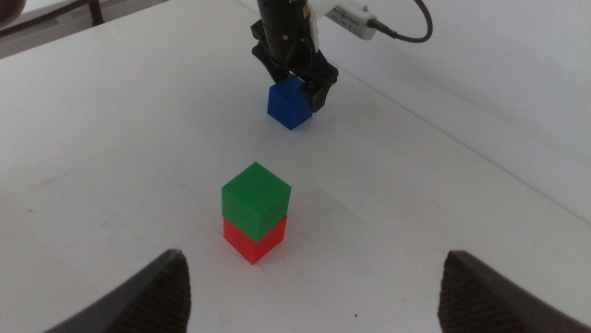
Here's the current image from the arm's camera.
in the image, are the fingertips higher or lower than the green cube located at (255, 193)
lower
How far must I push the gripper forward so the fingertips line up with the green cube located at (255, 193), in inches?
10.9 inches
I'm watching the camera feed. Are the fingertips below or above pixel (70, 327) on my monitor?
above
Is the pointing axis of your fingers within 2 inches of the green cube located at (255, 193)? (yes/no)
no
